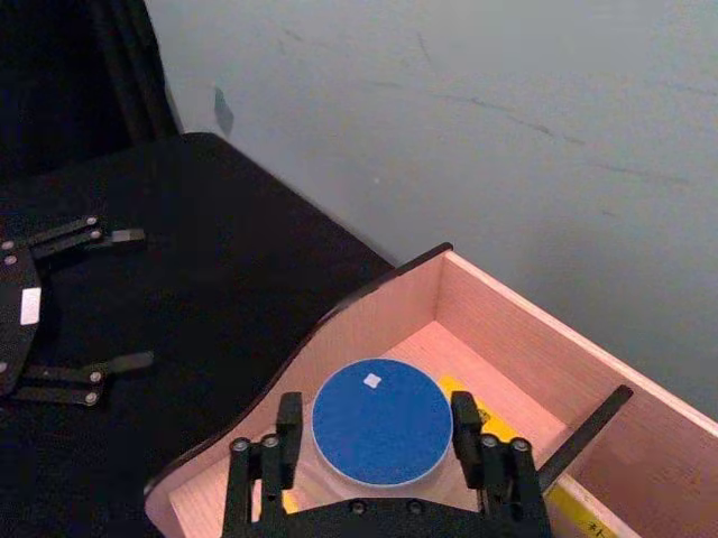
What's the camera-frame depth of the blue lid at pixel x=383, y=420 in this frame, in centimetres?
14.3
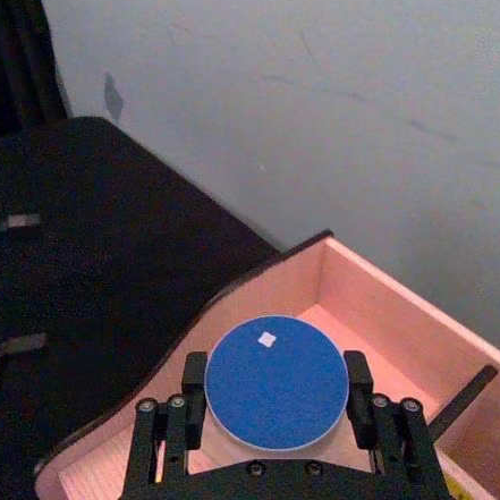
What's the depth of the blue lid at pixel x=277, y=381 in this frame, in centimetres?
14.2
